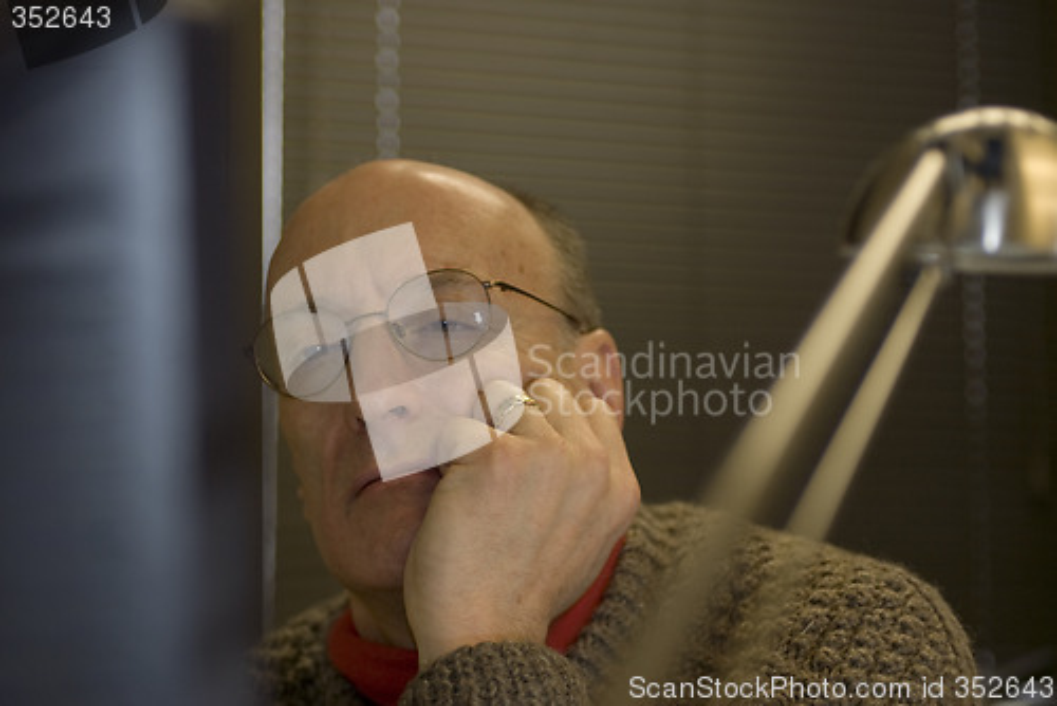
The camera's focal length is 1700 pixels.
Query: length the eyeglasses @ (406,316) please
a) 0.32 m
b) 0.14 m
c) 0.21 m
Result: b
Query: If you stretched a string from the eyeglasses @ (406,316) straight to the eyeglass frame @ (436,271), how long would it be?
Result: 0.05 m
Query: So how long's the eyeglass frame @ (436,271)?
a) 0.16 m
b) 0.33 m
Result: a
